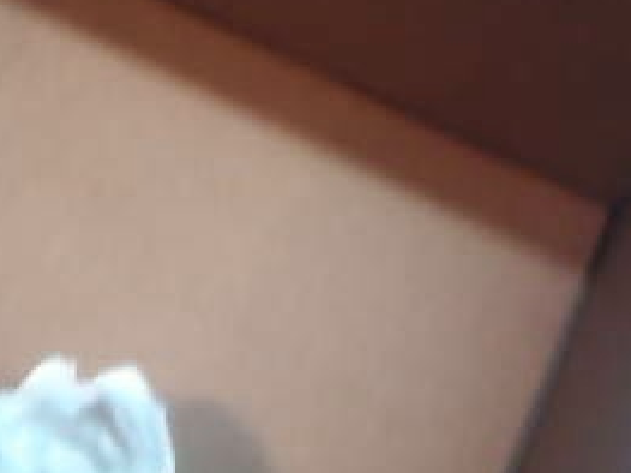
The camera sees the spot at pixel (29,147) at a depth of 9.2 inches.
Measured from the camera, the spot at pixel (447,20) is 8.8 inches away.
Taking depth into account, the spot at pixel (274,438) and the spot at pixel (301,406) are 0.3 inches apart.
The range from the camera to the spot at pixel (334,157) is 9.7 inches.
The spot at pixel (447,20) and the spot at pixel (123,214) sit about 3.0 inches from each other.
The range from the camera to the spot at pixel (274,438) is 8.5 inches.
